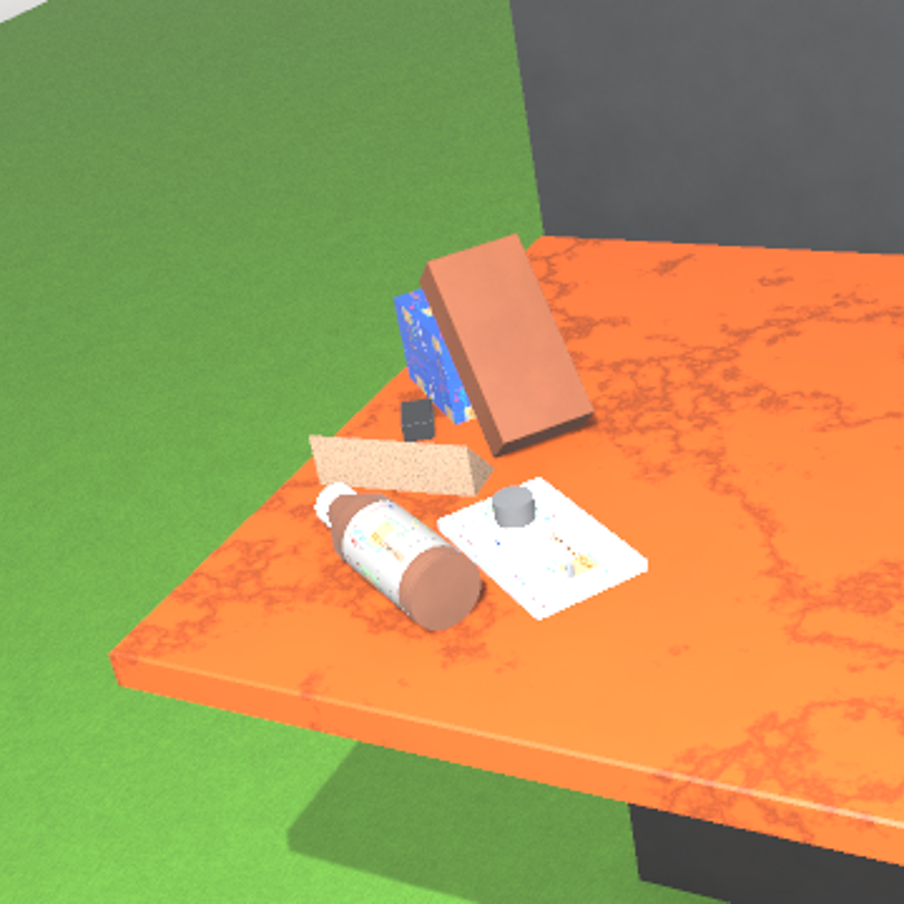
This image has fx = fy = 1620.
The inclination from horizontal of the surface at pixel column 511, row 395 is 47°.
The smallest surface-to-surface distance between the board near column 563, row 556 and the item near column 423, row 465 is 21 mm.
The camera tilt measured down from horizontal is 30°.
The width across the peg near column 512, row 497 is 29 mm.
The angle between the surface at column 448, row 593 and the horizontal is 90°.
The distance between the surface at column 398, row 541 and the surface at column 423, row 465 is 140 mm.
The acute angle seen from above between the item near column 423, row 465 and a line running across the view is 23°.
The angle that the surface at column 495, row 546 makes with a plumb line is 90°.
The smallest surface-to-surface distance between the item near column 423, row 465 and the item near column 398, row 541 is 48 mm.
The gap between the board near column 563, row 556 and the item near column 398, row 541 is 22 mm.
